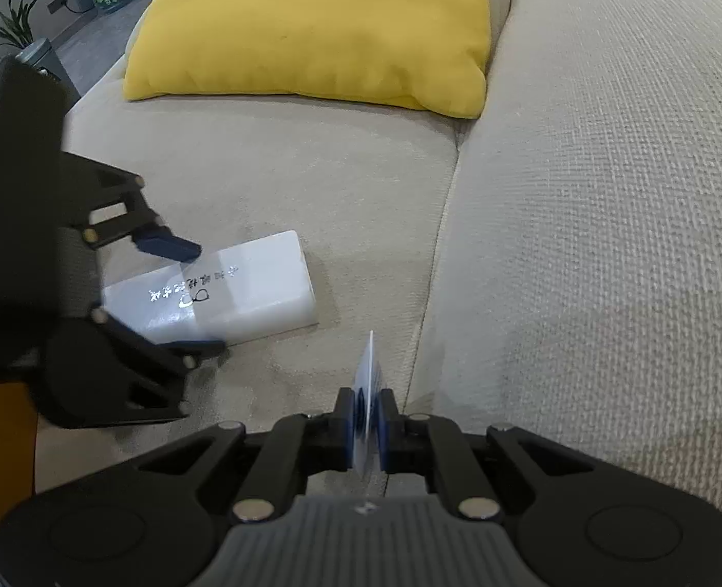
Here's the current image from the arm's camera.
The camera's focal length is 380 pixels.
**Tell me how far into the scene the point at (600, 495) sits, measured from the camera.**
Estimated at 5.1 centimeters.

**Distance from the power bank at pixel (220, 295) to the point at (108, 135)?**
I get 35.9 centimeters.

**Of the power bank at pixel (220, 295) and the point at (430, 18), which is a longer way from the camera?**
The point at (430, 18) lies farther out.

